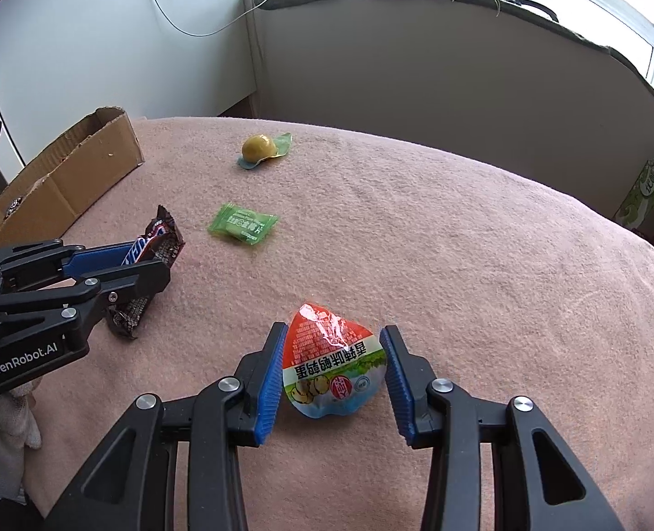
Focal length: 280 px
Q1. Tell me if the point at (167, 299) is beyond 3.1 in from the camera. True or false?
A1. true

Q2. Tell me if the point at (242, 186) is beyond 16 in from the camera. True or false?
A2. false

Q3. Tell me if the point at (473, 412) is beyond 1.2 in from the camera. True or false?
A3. true

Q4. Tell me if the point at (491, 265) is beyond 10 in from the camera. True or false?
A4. false

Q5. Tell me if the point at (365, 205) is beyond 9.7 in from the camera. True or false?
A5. false

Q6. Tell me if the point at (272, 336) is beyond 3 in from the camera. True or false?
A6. true

